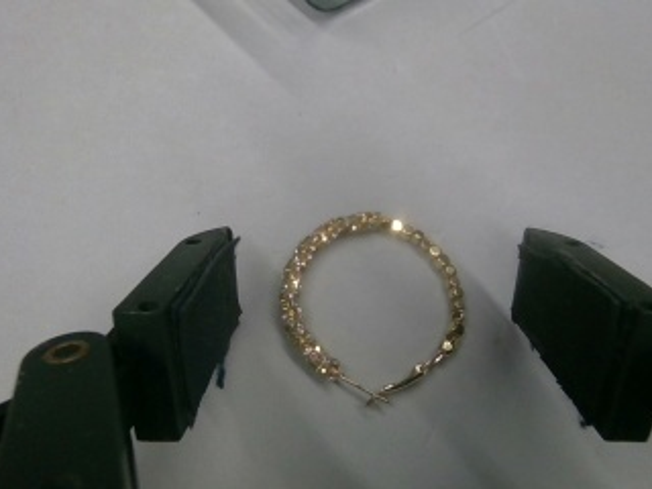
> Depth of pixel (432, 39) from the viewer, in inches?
It's 5.9 inches away.
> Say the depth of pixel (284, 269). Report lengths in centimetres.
Roughly 11.1 centimetres.
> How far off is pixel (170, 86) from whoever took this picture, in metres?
I'd estimate 0.137 metres.
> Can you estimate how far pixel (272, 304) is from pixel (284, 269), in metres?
About 0.009 metres apart.
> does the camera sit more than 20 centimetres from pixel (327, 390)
no
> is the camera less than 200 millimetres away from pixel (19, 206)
yes
